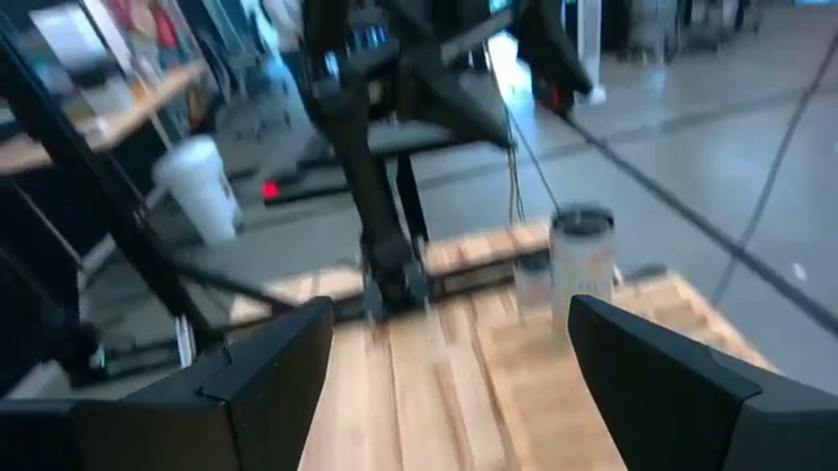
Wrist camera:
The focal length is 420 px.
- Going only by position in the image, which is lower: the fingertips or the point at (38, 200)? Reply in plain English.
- The fingertips are lower in the image.
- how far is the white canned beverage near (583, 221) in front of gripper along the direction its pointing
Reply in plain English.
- The white canned beverage near (583, 221): 0.263 metres.
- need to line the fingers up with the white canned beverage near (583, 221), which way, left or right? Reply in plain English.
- Right, as far as I can tell.
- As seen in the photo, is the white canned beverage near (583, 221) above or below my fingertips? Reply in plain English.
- The white canned beverage near (583, 221) appears above the fingertips in the photo.
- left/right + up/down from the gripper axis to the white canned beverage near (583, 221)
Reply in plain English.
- You'd move 0.140 metres to the right and 0.062 metres down.
